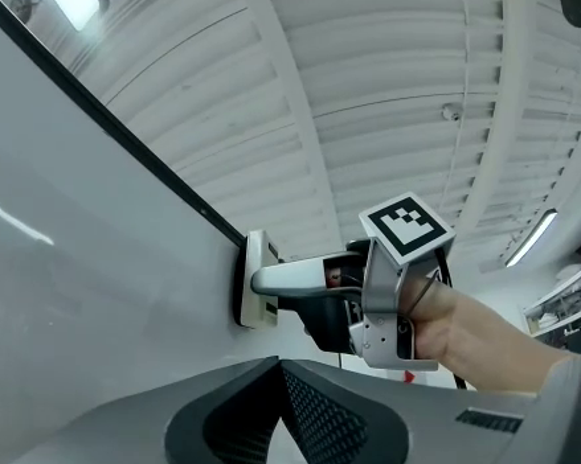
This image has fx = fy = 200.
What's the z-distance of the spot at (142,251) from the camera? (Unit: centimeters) 14.3 cm
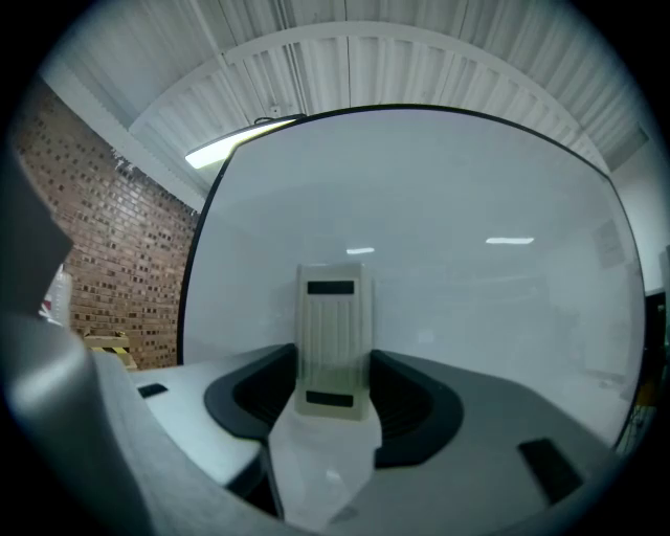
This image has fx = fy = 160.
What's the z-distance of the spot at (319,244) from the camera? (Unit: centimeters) 16.1 cm
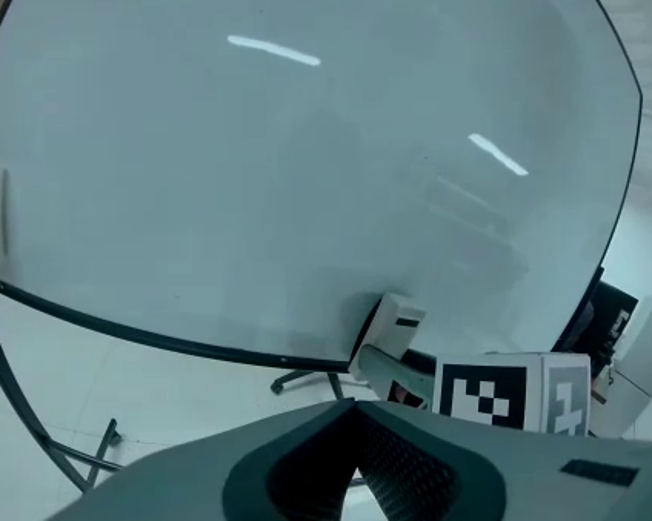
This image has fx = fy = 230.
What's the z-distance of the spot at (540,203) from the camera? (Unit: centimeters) 26.0 cm
